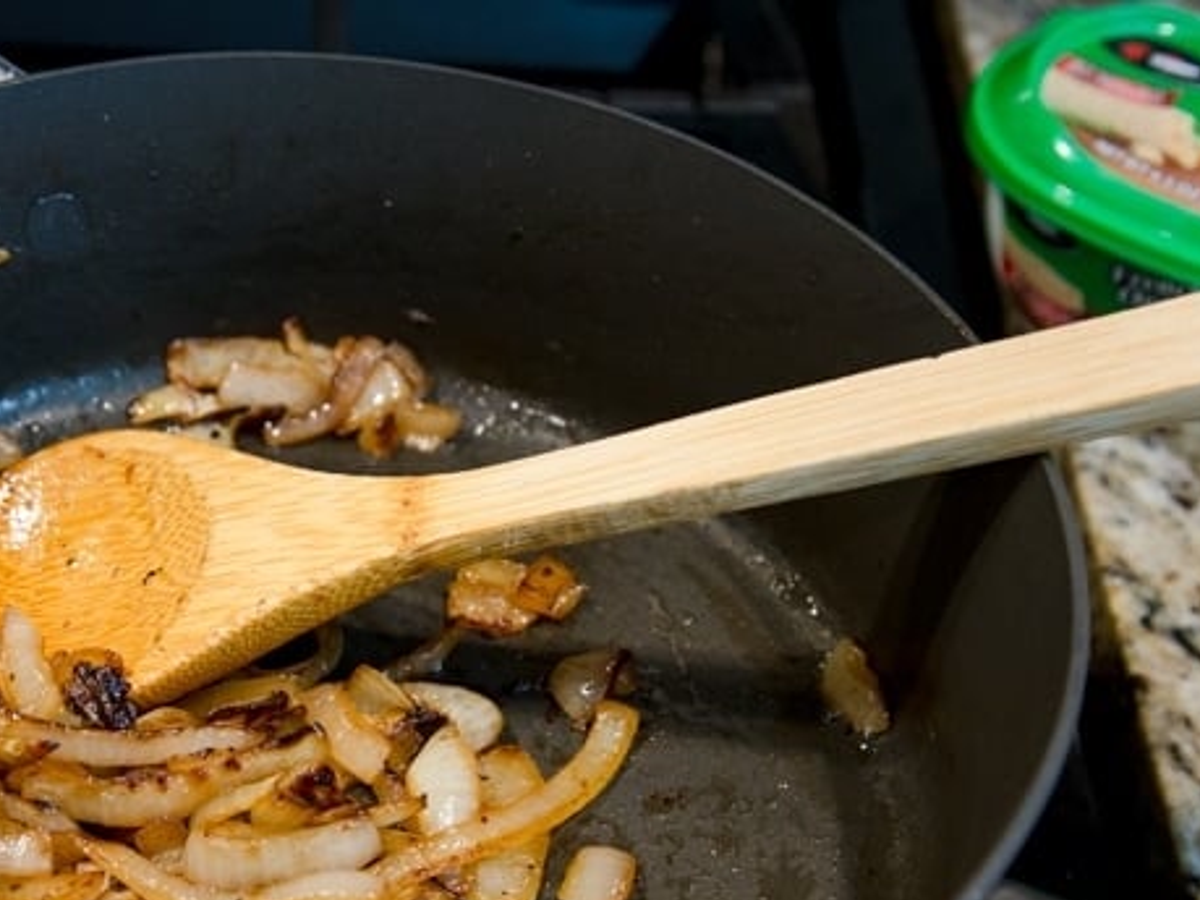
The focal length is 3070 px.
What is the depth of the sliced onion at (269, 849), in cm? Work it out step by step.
Endpoints: (181, 852), (381, 852)
True size: about 3.4 cm
Size in pixels = 381 - 181 = 200 px
Distance from the camera = focal length * true size / size in pixels = 3070 * 3.4 / 200 = 52.2 cm
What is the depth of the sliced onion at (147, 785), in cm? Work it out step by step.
Endpoints: (10, 782), (321, 752)
True size: about 5.5 cm
Size in pixels = sqrt((321 - 10)^2 + (782 - 752)^2) = 312 px
Distance from the camera = focal length * true size / size in pixels = 3070 * 5.5 / 312 = 54.1 cm
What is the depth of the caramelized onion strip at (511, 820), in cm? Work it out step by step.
Endpoints: (391, 889), (639, 712)
True size: about 5.4 cm
Size in pixels = sqrt((639 - 391)^2 + (889 - 712)^2) = 305 px
Distance from the camera = focal length * true size / size in pixels = 3070 * 5.4 / 305 = 54.4 cm
